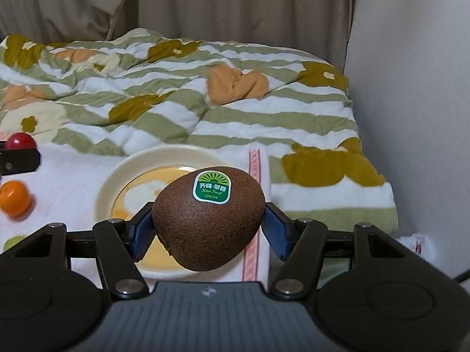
farthest of the pink-and-white cloth located at 76,174 and the brown kiwi located at 208,229 = The pink-and-white cloth
the brown kiwi located at 208,229 est. width = 5 cm
sensor-to-striped floral quilt located at 168,101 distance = 80 cm
